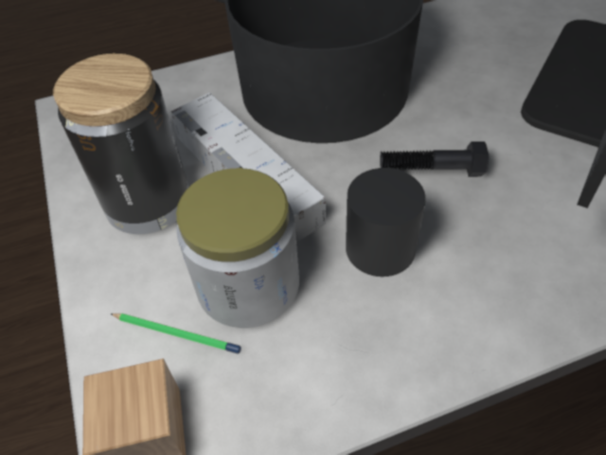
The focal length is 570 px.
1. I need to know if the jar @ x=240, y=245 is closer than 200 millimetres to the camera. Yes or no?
no
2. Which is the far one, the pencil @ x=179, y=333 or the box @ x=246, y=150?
the box
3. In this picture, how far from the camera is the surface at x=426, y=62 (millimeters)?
688 millimetres
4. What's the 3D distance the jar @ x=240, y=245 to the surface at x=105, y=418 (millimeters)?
141 millimetres
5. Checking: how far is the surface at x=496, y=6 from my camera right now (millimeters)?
760 millimetres
